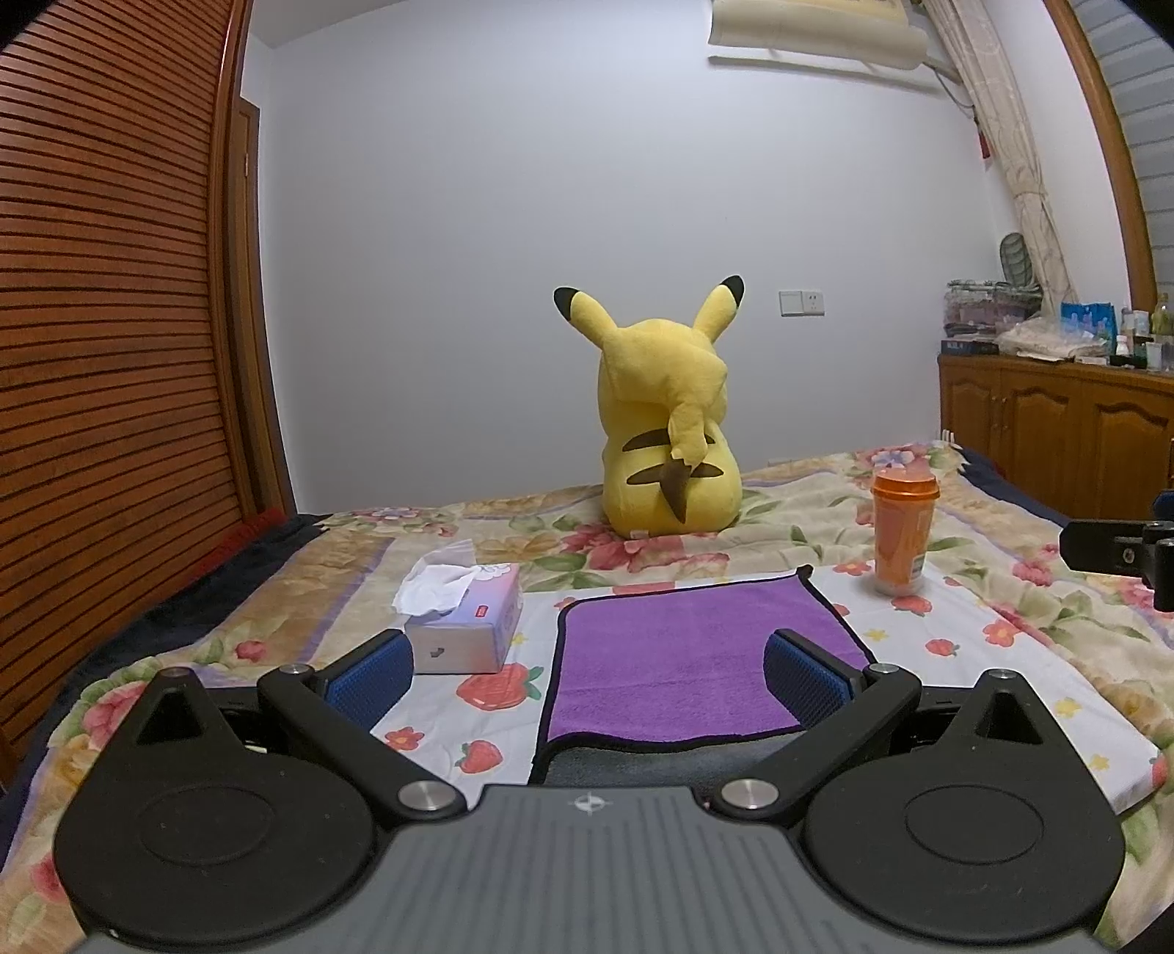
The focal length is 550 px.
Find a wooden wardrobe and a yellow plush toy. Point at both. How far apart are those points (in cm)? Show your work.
Wooden wardrobe: pixel (132, 459), depth ~ 58.8 cm
Yellow plush toy: pixel (670, 468), depth ~ 82.7 cm
Offset in the image plane ~ 79.5 cm
Depth offset = 82.7 - 58.8 = 23.9 cm
Total distance = sqrt(offset in the image plane**2 + depth offset**2) = sqrt(79.5**2 + 23.9**2) = 83.0 cm
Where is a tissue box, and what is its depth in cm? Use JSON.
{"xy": [470, 637], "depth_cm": 49.2}
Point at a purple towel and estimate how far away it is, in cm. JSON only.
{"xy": [650, 671], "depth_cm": 47.7}
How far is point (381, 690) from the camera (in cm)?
12.0
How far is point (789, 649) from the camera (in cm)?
12.5
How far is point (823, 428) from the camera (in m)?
1.875
